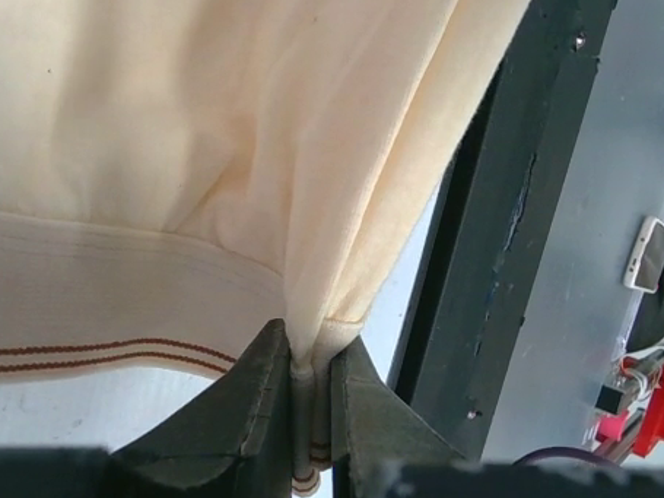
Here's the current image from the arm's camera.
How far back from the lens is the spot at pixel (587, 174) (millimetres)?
About 472 mm
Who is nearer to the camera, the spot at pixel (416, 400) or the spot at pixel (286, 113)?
The spot at pixel (286, 113)
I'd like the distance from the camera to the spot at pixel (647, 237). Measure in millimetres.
About 663 mm
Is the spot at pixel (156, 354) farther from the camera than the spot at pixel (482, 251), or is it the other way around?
The spot at pixel (482, 251)
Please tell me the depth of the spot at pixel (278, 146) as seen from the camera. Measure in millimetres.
About 157 mm
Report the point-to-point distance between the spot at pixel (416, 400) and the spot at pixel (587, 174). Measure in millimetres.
About 234 mm
